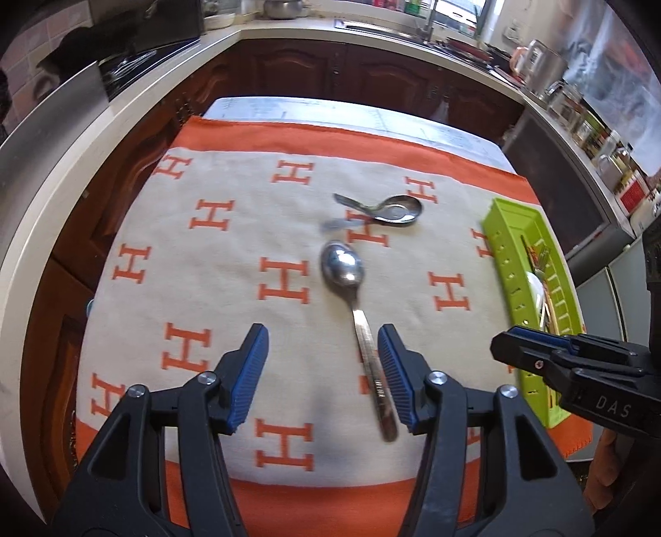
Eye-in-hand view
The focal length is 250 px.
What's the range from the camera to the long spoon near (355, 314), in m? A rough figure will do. It's 0.23 metres away.
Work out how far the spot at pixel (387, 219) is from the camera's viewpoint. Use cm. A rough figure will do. That's 28 centimetres.
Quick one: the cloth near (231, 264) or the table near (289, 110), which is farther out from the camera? the table
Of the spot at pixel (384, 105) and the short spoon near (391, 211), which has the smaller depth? Looks like the short spoon near (391, 211).
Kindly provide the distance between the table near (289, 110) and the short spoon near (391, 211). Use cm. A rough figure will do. ~29 centimetres
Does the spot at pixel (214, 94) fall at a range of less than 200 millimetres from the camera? No
